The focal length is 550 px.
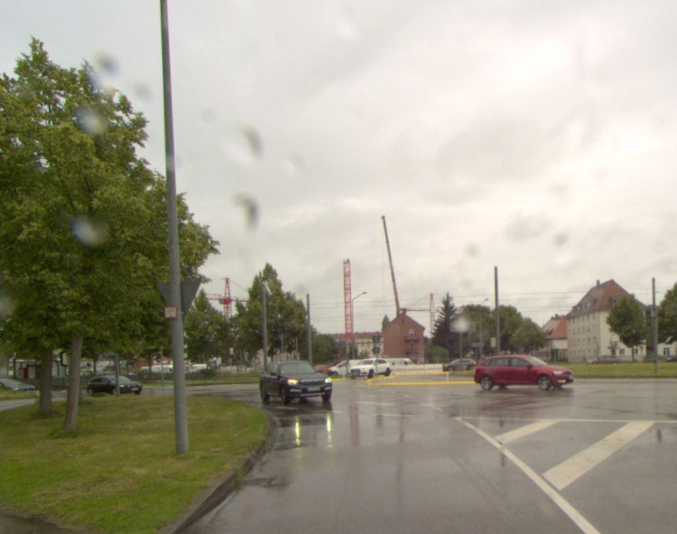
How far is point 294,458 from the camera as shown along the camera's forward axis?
9.88m

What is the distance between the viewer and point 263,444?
1115 cm

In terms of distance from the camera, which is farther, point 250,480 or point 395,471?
point 250,480

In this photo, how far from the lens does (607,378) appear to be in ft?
79.1

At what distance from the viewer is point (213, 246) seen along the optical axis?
15913 mm

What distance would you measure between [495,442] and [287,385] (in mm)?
12276

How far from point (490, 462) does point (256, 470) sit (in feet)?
12.5

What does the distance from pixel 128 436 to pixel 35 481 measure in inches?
198

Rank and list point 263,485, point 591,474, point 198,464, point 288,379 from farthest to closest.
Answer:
point 288,379
point 198,464
point 263,485
point 591,474

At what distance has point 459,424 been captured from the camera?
12966 millimetres

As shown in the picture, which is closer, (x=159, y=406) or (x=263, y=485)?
(x=263, y=485)

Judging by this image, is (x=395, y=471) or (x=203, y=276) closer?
(x=395, y=471)

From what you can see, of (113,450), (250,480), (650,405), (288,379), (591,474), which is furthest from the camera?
(288,379)

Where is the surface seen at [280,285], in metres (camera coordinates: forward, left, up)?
(75.39, 6.81, -2.73)

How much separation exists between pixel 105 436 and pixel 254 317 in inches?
2384

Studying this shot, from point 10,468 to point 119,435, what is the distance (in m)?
4.27

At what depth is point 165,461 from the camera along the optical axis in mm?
10081

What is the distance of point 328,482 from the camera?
7.63 meters

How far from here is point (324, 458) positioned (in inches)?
376

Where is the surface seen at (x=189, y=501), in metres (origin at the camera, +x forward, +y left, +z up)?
(6.81, 1.78, -2.86)

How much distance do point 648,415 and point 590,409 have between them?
2.08 m

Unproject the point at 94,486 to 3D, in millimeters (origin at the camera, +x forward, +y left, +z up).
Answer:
(8333, 3420, -3185)

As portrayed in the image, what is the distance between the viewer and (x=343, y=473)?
325 inches
